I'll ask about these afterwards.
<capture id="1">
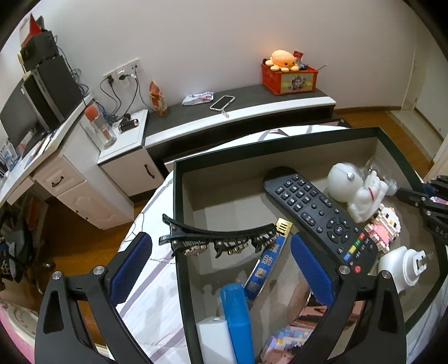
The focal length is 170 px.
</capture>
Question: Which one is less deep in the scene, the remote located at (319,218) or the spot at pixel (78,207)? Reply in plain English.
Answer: The remote located at (319,218) is in front.

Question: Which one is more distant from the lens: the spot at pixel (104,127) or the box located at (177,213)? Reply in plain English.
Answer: The spot at pixel (104,127), I'd say.

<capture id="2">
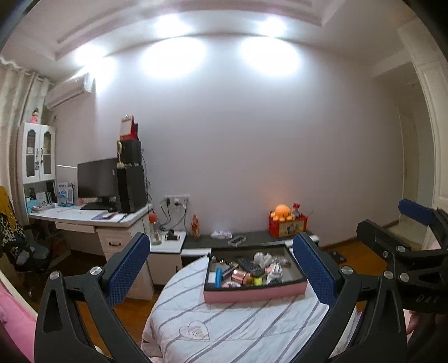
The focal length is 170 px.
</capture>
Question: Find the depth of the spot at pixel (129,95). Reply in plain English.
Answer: It's roughly 1.416 meters from the lens.

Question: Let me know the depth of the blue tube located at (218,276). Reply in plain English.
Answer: Close to 0.452 meters.

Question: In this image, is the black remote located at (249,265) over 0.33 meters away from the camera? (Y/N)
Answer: Y

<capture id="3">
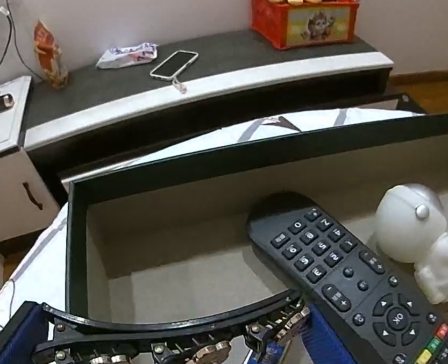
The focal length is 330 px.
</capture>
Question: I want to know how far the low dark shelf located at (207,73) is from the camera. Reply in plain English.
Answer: That's 0.899 meters.

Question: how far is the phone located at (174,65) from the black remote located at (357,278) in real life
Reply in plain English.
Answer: Close to 0.896 meters.

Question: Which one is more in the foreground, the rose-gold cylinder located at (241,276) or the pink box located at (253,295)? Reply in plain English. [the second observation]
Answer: Looks like the pink box.

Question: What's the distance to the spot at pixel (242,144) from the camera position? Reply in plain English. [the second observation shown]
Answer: That's 1.521 meters.

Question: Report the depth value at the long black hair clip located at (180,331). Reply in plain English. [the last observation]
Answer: Somewhere near 0.094 meters.

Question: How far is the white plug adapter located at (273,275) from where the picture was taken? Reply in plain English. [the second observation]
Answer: Roughly 0.419 meters from the viewpoint.

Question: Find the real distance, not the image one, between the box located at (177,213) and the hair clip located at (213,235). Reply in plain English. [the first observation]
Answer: Around 0.037 meters.

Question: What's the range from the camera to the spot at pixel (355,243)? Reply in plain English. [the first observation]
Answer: 0.113 meters, roughly.

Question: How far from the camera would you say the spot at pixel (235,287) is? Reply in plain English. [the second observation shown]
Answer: 0.376 meters or so.

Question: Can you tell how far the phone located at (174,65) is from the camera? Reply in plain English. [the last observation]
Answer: About 0.930 meters from the camera.

